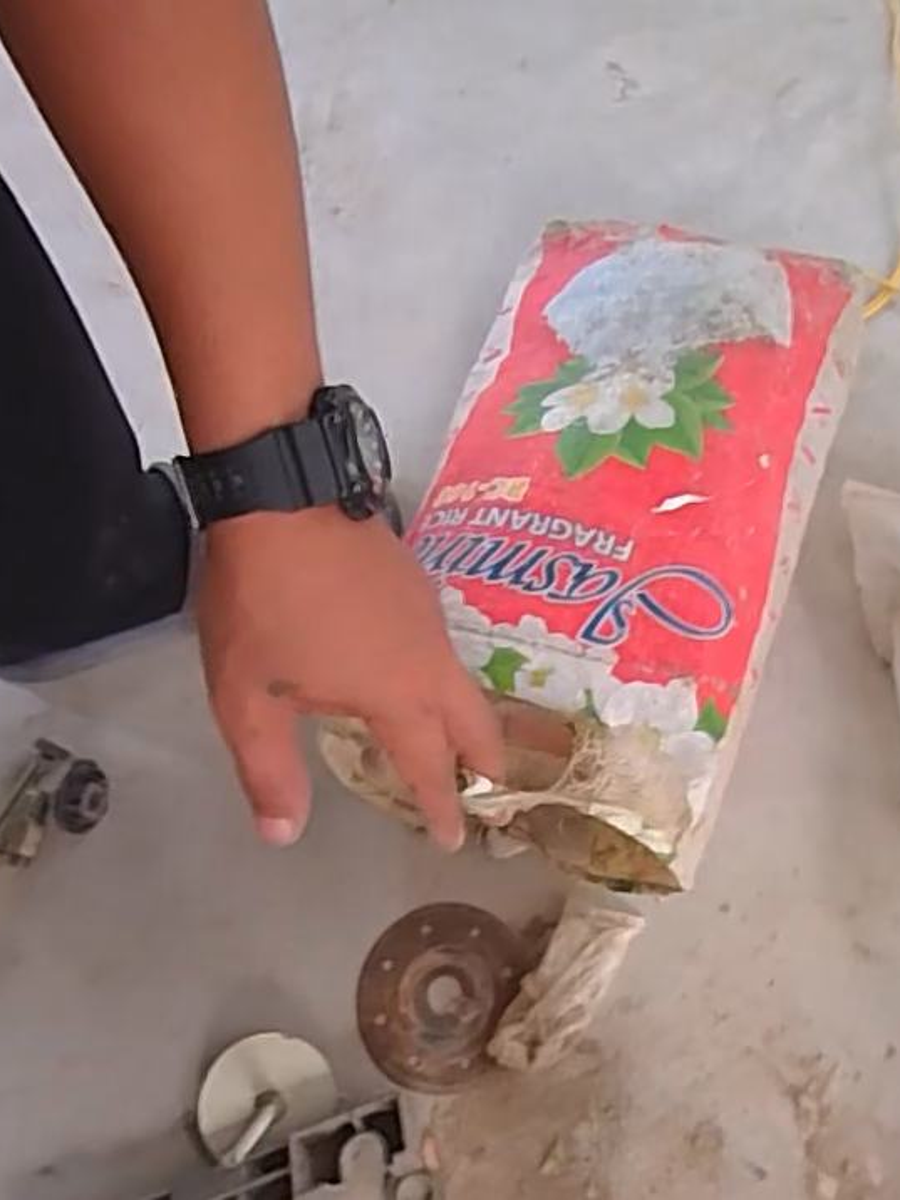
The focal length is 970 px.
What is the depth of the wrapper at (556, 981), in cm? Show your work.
Opposite edges: (610, 896), (515, 1071)
Real size: about 10.4 cm
Size in pixels = sqrt((610 - 515)^2 + (1071 - 896)^2) = 199 px
Depth = focal length * real size / size in pixels = 970 * 10.4 / 199 = 50.7 cm
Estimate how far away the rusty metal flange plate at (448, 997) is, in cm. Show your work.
Opposite edges: (439, 902), (439, 1093)
Real size: about 10.1 cm
Size in pixels = 1093 - 902 = 191 px
Depth = focal length * real size / size in pixels = 970 * 10.1 / 191 = 51.3 cm
